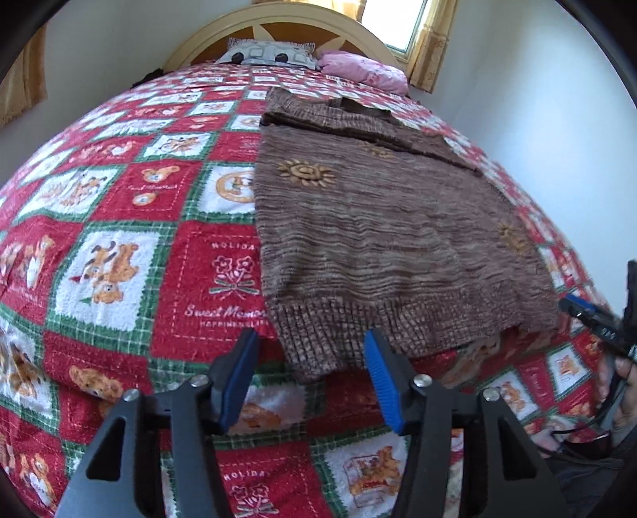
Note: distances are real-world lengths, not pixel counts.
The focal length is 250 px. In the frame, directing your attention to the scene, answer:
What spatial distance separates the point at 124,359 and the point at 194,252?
80 mm

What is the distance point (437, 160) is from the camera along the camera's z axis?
362mm

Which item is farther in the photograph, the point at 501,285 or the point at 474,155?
the point at 474,155

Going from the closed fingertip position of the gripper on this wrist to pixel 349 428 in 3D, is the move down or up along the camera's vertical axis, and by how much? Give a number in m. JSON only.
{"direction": "down", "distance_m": 0.084}

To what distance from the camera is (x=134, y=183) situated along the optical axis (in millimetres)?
174

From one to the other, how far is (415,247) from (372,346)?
0.114 m

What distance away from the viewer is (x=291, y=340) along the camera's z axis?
0.117 m

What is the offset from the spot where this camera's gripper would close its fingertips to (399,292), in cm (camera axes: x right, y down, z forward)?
(5.9, -2.0, 2.1)

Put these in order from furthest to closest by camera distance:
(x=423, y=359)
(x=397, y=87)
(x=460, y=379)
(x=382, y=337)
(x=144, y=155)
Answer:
(x=397, y=87), (x=144, y=155), (x=460, y=379), (x=423, y=359), (x=382, y=337)

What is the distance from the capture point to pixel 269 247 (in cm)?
15.1

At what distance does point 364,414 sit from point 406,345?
0.065m

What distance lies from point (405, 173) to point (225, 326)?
11.16 inches

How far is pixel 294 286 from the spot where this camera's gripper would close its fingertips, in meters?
0.027

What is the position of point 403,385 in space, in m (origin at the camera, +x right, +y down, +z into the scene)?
(0.032, 0.040, 0.073)

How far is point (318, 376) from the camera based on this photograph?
0.105 metres

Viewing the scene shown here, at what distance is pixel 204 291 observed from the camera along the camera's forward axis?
0.129m

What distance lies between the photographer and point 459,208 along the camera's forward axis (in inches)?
10.09

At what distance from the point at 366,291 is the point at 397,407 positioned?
0.285ft

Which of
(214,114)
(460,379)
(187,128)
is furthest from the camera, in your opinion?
(214,114)

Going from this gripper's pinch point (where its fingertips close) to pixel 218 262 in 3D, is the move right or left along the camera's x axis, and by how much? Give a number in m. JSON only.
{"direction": "left", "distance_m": 0.056}

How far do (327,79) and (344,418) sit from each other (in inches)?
48.52

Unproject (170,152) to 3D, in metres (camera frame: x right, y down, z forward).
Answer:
(-0.158, -0.134, 0.220)

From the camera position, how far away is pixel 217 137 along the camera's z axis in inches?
10.23

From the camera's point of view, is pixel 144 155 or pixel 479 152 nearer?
pixel 144 155

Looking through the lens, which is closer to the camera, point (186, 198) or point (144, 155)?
point (186, 198)

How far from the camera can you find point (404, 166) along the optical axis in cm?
30.2

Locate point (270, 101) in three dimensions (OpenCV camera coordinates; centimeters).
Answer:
(-7.0, -29.7, 35.0)
